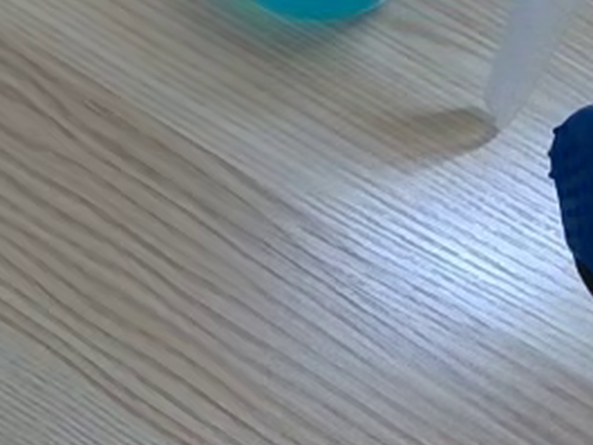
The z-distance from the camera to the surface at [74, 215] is 27.4 cm.
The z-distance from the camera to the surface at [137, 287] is 27.1 cm.
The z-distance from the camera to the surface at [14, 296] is 26.5 cm.
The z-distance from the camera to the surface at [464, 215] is 29.6 cm.
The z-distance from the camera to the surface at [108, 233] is 27.5 cm.
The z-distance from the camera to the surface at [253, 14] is 30.4 cm.
